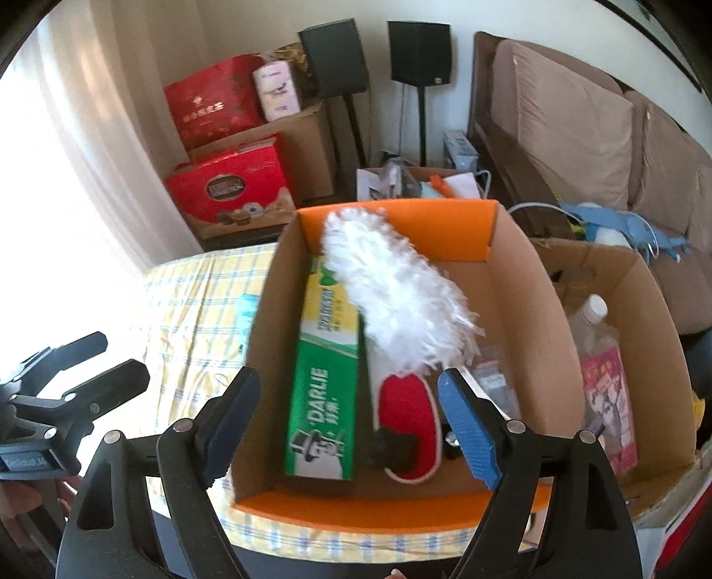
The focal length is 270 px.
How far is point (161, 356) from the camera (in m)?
0.316
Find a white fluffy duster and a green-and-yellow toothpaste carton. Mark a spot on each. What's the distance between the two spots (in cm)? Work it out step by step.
White fluffy duster: at (396, 290), depth ≈ 21.9 cm
Green-and-yellow toothpaste carton: at (327, 383), depth ≈ 22.6 cm
Difference across the image ≈ 9.8 cm
Depth difference = 22.6 - 21.9 = 0.7 cm
Total distance = √(difference across the image² + depth difference²) = √(9.8² + 0.7²) = 9.8 cm
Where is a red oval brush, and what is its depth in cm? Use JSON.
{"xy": [407, 414], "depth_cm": 21.8}
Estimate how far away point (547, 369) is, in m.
0.189
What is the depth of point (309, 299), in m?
0.279
